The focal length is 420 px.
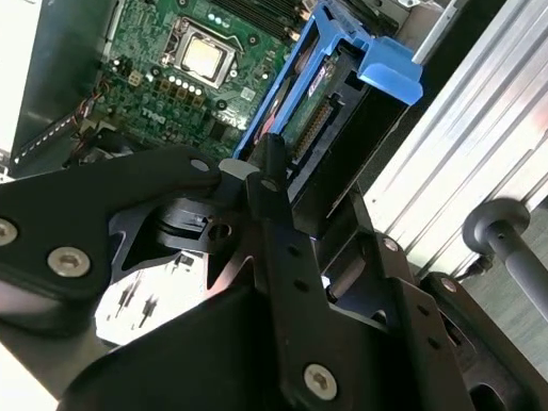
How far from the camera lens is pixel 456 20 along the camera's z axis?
25.5 centimetres

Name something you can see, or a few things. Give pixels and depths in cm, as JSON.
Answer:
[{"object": "blue bracket", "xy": [366, 60], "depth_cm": 12.1}]

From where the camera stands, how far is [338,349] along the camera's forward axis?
0.073 metres

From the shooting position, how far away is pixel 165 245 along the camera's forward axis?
107mm

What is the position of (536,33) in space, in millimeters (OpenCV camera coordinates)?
(261, -171, 415)

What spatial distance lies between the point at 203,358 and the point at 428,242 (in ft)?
1.724

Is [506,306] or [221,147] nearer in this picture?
[221,147]

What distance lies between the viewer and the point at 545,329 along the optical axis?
5.842 ft

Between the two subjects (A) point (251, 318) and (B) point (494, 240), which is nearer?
(A) point (251, 318)

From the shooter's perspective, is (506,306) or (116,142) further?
(506,306)

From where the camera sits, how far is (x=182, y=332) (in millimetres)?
70

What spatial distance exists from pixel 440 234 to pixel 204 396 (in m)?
0.528

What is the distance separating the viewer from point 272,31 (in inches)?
15.89

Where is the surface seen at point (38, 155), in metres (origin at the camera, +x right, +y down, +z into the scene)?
(-0.207, -0.044, 0.370)

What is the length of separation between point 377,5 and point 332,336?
40.2 centimetres

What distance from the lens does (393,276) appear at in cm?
10.8

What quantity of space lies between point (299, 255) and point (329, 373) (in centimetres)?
2.9

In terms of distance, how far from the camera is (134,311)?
2.036ft
